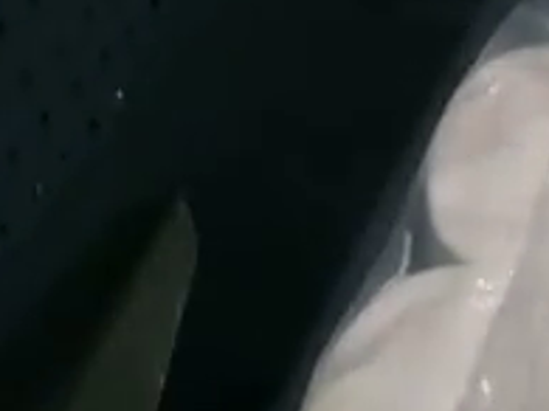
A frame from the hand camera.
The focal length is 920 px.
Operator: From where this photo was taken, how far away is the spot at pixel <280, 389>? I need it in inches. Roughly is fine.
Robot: About 15 inches
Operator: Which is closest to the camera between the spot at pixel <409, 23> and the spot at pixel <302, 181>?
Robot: The spot at pixel <302, 181>
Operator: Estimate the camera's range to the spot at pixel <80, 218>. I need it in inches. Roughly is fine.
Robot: About 19 inches
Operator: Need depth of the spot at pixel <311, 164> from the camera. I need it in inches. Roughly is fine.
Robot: About 18 inches
